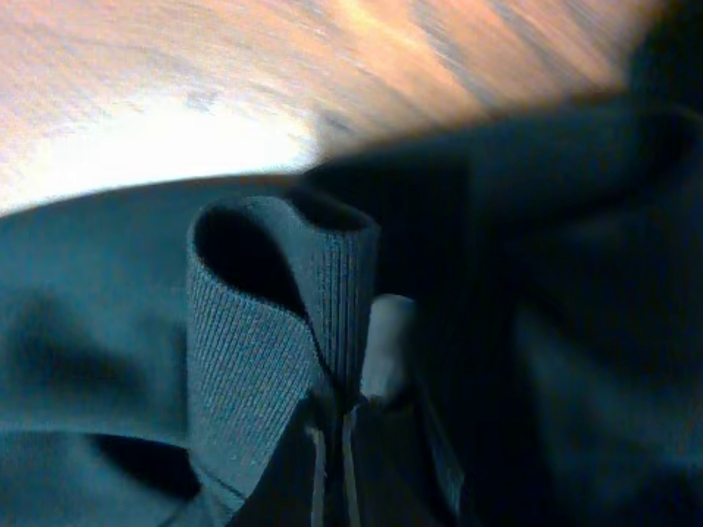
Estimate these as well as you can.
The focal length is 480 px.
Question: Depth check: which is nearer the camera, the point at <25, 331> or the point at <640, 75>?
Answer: point at <640, 75>

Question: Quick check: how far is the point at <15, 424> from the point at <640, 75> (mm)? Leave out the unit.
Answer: 207

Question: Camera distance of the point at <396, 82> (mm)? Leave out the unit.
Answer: 128

